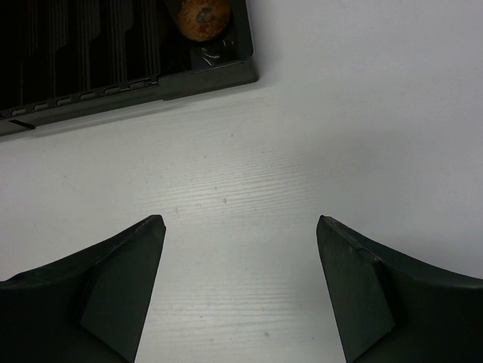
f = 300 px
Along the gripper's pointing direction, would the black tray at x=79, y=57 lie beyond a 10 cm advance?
Yes
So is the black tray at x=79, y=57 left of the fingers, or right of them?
From what I can see, left.
